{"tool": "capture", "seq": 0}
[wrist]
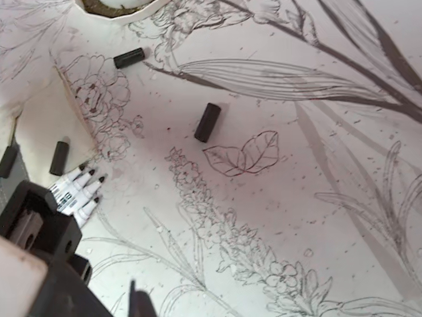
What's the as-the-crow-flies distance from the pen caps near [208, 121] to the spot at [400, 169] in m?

0.147 m.

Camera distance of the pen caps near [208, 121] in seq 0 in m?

0.377 m.

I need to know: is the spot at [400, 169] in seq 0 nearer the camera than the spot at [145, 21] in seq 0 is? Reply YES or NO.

YES.

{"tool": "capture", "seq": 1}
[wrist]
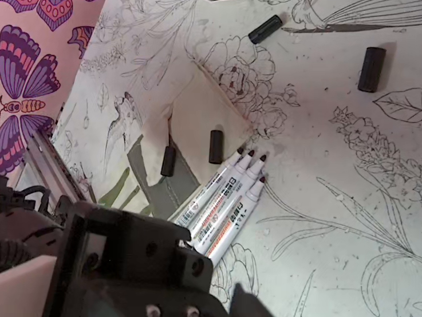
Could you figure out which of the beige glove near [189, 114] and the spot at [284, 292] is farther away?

The beige glove near [189, 114].

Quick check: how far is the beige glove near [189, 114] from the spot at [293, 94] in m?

0.129 m.

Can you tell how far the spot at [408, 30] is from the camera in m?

0.361 m.

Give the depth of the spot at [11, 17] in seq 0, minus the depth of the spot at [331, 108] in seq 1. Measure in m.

0.095 m.

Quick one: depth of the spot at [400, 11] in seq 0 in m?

0.377 m.

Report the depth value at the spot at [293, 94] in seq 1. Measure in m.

0.416 m.

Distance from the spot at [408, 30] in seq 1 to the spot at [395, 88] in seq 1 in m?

0.045 m.

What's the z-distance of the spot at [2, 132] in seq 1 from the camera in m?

0.744 m.

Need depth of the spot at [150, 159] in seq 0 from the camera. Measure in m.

0.389 m.

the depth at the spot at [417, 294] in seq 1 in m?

0.340 m.

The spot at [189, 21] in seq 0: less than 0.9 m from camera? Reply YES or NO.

YES.

